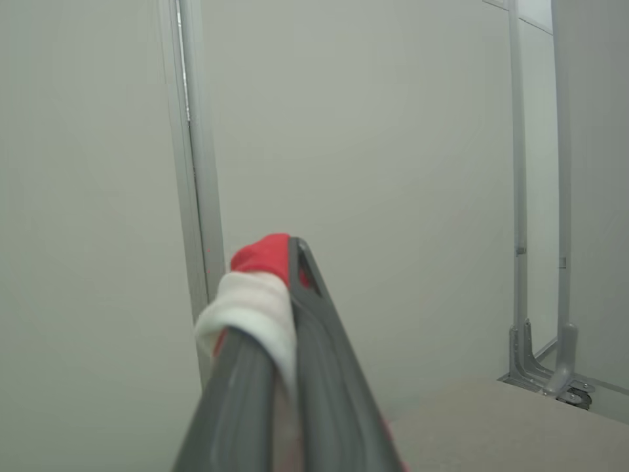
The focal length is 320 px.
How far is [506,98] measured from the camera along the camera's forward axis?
3.381 ft

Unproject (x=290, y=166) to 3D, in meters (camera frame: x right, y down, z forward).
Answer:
(-0.049, -0.141, 0.652)

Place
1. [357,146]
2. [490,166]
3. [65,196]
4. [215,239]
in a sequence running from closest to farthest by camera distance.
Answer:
[65,196], [215,239], [357,146], [490,166]

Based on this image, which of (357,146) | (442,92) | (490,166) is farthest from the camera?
(490,166)

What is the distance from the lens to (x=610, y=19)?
761mm

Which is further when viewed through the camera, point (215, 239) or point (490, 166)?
point (490, 166)

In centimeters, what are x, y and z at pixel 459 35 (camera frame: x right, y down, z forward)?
(39.9, -55.3, 88.0)

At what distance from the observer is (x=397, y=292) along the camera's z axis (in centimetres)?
84.3

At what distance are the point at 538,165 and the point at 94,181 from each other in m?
1.216

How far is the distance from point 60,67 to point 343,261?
24.44 inches

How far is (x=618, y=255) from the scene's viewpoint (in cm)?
82.0

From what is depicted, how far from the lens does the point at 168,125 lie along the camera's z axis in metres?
0.524

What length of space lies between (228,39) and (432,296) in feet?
2.619

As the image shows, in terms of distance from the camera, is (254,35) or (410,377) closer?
(254,35)

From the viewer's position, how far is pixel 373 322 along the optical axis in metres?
0.804

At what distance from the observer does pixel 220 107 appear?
1.848 feet

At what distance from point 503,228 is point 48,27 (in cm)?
124.4

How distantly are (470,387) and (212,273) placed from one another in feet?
1.694

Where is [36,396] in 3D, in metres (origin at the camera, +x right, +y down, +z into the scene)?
(-0.407, 0.237, 0.434)

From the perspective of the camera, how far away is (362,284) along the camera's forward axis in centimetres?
77.8

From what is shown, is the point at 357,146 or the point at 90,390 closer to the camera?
the point at 90,390

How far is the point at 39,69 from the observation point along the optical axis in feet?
1.366
